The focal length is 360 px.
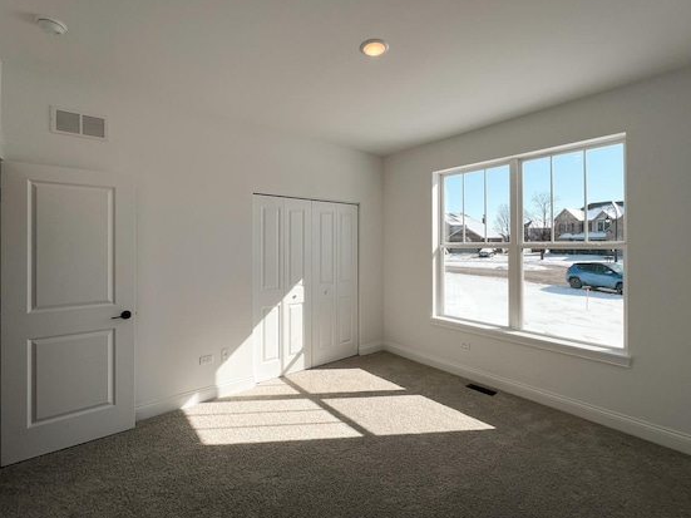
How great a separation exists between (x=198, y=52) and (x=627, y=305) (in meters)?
3.72

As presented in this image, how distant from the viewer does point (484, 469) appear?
2472 mm

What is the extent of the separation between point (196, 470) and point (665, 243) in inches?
145

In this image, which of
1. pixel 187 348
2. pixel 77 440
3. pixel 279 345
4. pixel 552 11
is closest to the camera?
pixel 552 11

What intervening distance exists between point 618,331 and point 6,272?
4654mm

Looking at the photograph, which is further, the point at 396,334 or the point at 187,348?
the point at 396,334

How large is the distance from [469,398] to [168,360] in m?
2.82

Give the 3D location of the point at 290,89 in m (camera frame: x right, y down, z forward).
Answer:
(-0.45, -1.38, 2.89)

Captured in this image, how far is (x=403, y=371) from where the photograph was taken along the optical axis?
425cm

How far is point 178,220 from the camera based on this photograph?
3259 millimetres

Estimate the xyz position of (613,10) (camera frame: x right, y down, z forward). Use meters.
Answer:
(1.45, -1.34, 1.93)

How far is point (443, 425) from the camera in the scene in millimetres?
3036

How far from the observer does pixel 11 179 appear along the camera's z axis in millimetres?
2422

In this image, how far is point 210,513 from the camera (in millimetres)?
2051

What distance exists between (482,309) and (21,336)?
410cm

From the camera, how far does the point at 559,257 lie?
11.4 feet

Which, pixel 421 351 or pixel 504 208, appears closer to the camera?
pixel 504 208

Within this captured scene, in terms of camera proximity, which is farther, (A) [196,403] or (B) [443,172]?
(B) [443,172]

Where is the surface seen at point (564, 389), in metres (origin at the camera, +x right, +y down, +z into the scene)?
(1.95, 1.16, 3.31)

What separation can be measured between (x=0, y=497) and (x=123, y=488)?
2.23ft

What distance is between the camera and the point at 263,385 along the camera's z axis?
3.84m

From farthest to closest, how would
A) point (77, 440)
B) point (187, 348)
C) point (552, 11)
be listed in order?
point (187, 348) > point (77, 440) > point (552, 11)

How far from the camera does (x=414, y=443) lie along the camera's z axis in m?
2.78
